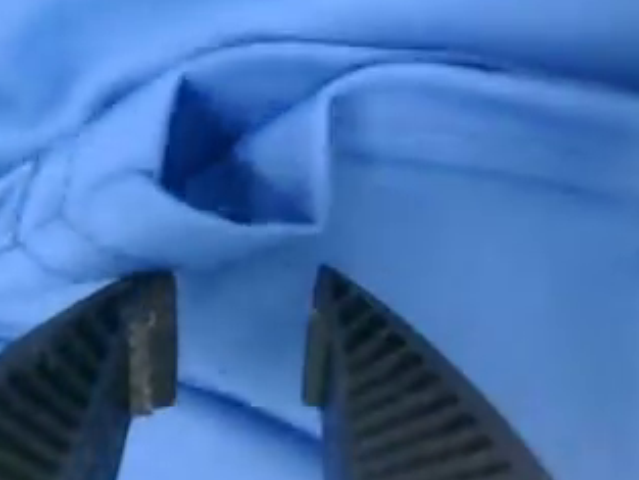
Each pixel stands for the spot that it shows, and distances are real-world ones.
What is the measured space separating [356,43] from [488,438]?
5.7 centimetres

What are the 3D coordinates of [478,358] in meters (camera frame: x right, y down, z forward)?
(0.024, 0.018, 0.146)

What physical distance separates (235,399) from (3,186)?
49 mm

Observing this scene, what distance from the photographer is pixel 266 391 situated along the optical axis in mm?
146

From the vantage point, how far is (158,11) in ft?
0.415

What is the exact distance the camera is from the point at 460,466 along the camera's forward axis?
9.6 cm

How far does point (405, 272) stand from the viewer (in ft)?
0.466

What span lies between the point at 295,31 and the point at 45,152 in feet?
0.131

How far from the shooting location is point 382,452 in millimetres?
98

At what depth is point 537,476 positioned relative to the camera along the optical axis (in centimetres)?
9.6

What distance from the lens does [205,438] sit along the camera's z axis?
147 mm

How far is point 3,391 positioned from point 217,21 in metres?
0.058

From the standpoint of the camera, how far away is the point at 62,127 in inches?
5.13

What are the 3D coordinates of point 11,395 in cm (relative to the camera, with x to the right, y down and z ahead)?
(-3.4, 1.7, 10.1)

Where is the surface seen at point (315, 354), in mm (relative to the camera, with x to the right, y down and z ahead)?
(-1, 15, 122)

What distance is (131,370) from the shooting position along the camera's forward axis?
4.72 inches

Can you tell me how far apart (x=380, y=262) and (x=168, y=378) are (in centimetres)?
3.6
